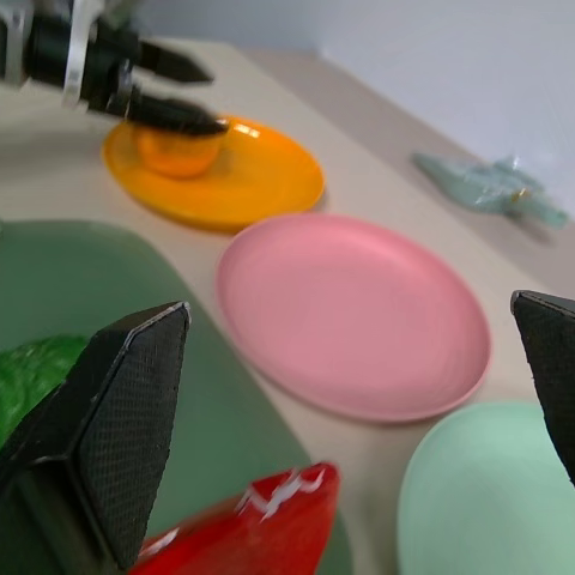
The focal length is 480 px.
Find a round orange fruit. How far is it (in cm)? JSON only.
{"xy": [177, 150], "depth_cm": 39.5}
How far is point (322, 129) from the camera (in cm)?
60.6
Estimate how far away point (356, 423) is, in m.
0.270
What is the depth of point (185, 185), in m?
0.411
